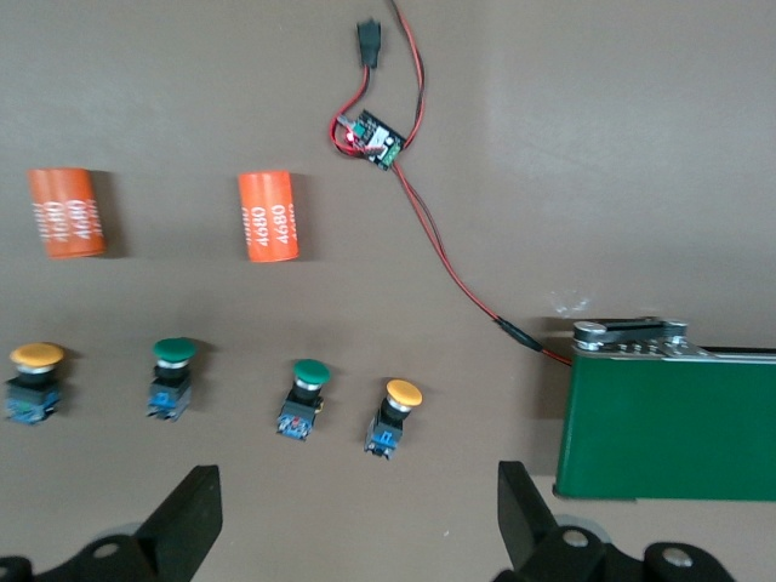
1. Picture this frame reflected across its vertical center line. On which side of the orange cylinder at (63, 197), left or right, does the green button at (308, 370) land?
left
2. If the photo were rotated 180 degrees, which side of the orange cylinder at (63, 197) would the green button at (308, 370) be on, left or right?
left
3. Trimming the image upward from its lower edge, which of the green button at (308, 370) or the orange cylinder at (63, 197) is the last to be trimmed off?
the orange cylinder
